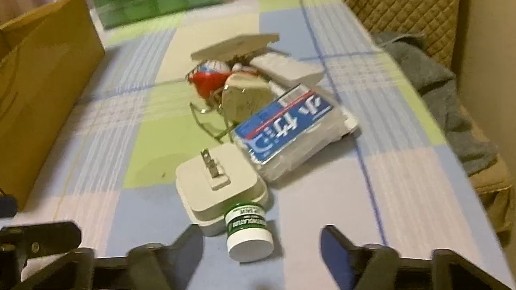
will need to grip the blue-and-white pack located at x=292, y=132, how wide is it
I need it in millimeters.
84 millimeters
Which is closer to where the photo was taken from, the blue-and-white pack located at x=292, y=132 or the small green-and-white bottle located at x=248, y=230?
It looks like the small green-and-white bottle is nearer.
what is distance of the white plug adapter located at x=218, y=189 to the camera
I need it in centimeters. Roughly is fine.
Approximately 24 centimeters.
